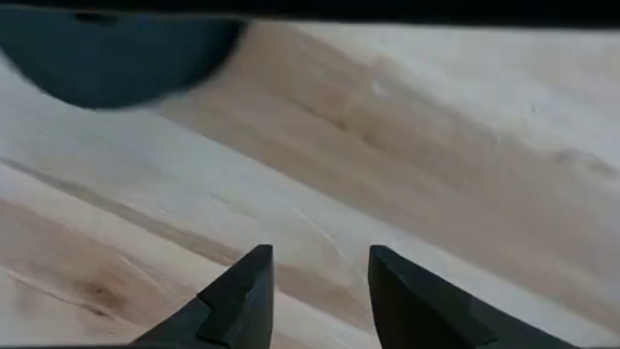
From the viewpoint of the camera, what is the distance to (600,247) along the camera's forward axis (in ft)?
0.463

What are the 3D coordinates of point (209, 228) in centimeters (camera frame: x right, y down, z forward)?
(-3.7, 2.0, 14.6)

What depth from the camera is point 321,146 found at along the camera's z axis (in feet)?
0.444

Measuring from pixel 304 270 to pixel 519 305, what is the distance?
0.258 feet

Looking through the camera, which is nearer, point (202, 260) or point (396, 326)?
point (396, 326)

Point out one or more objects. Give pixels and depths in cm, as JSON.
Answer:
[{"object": "spool", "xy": [109, 51], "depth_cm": 9.4}]

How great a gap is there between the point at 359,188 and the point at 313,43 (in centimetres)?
4.9

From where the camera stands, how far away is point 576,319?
0.492 feet

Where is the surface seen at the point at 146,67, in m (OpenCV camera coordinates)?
(-0.039, -0.025, 0.096)

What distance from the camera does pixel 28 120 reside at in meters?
0.137

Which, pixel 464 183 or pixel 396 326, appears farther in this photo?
pixel 464 183

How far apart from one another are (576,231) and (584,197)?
0.040ft

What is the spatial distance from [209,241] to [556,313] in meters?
0.128

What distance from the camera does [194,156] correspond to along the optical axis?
138 millimetres

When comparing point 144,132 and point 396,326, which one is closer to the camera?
point 396,326

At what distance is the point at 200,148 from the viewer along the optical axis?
5.39 inches

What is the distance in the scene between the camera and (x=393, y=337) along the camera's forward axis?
0.087m

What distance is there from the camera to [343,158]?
13.6 cm
